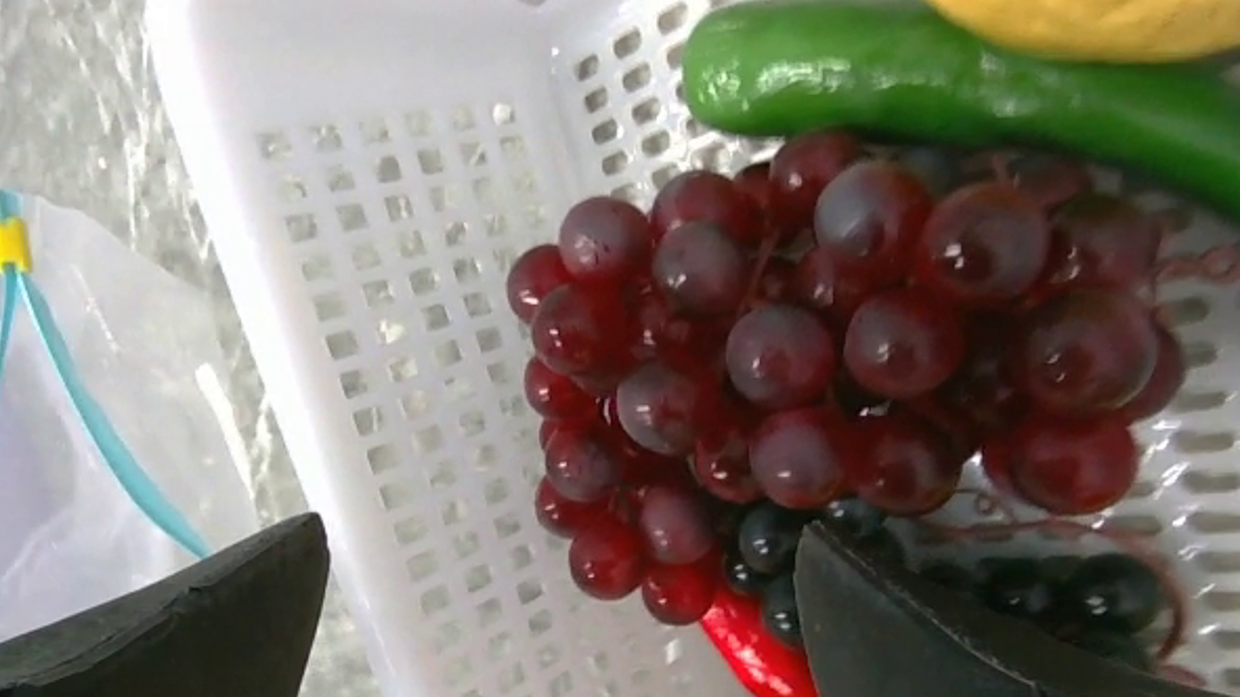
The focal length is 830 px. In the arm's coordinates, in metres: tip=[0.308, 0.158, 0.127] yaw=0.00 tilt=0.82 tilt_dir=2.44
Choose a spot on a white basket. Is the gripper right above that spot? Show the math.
White basket: at (393, 106)
Where the gripper would land: (679, 467)
Error right in the image ≈ -0.102 m
Error up in the image ≈ 0.072 m
Image right, in the arm's axes = (cos(yaw), sin(yaw)) = (cos(0.00), sin(0.00)) = (1.000, 0.000)
Image up, in the arm's axes = (-sin(yaw), cos(yaw)) = (0.000, 1.000)
Move = error right × image right + error up × image up = -0.102 × (1.000, 0.000) + 0.072 × (0.000, 1.000) = (-0.102, 0.072) m
Target = tip + move = (0.308, 0.158) + (-0.102, 0.072) = (0.206, 0.230) m
Length of the move = √((-0.102)² + 0.072²) = 0.125 m
Lined up (within 0.02 m)? 0.125 ≥ 0.02, so no
